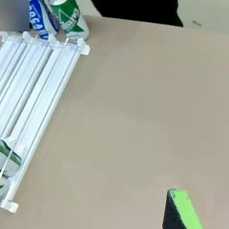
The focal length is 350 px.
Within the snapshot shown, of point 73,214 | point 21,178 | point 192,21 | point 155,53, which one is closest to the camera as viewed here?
point 73,214

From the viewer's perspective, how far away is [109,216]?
573mm

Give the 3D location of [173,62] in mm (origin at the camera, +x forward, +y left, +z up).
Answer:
(678, -118, 102)

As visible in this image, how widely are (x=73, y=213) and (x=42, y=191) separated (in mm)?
76

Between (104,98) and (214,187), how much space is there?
27.1cm

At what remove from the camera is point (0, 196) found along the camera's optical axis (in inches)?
24.30

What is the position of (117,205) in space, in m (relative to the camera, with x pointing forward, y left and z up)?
(0.579, -0.006, -0.156)

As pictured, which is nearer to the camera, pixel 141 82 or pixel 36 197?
pixel 36 197

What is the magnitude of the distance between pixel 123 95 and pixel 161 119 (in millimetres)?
92

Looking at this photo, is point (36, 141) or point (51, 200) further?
point (36, 141)

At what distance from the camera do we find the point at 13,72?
757mm

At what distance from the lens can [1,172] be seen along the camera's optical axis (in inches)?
23.24

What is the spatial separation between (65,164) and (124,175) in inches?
4.51

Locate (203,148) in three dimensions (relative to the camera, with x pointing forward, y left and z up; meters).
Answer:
(0.589, -0.156, -0.060)

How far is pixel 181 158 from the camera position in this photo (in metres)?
0.590

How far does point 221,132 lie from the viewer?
59.4cm

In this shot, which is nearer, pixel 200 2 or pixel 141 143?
pixel 141 143

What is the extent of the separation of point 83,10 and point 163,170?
1.663 meters

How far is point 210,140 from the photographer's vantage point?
1.942 feet

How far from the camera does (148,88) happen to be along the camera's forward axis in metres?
0.666

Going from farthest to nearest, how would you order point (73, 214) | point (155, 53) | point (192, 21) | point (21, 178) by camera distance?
point (192, 21), point (155, 53), point (21, 178), point (73, 214)

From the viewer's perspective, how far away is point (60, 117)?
681mm

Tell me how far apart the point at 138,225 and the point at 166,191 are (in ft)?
0.241
